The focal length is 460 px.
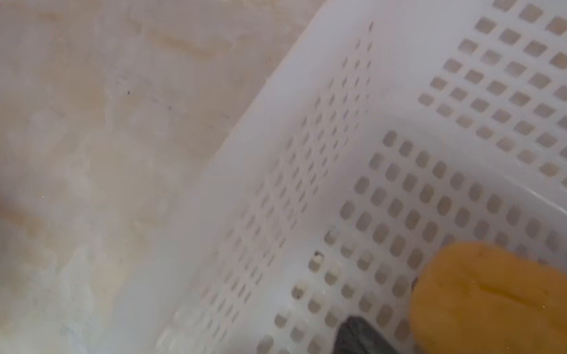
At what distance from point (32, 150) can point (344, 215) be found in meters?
0.19

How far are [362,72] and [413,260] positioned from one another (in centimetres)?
10.3

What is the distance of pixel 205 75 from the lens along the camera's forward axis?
0.957 feet

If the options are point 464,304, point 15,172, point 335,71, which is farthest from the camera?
point 15,172

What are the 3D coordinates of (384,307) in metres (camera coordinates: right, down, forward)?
(0.047, 0.059, 0.274)

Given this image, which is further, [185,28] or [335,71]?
[185,28]

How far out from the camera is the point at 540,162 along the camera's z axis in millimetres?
285

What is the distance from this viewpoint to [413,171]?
0.29m

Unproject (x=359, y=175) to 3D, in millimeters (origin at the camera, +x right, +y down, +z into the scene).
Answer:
(40, -3, 288)

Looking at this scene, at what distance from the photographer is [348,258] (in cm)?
27.6

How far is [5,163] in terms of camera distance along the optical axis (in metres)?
0.26

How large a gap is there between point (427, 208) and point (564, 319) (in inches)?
3.12

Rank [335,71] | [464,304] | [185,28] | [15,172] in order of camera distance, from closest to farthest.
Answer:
[335,71]
[464,304]
[15,172]
[185,28]

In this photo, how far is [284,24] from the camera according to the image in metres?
0.30

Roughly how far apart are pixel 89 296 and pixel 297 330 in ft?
0.37

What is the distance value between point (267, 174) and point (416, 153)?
131 millimetres

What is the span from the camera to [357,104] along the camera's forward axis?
0.842 feet

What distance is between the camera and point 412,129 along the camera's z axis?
0.30m

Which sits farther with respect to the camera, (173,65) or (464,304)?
(173,65)

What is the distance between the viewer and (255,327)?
0.859 ft

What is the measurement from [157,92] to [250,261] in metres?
0.12

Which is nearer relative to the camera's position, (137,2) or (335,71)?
(335,71)

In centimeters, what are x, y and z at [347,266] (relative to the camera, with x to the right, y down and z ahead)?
(2.9, 4.2, 27.4)
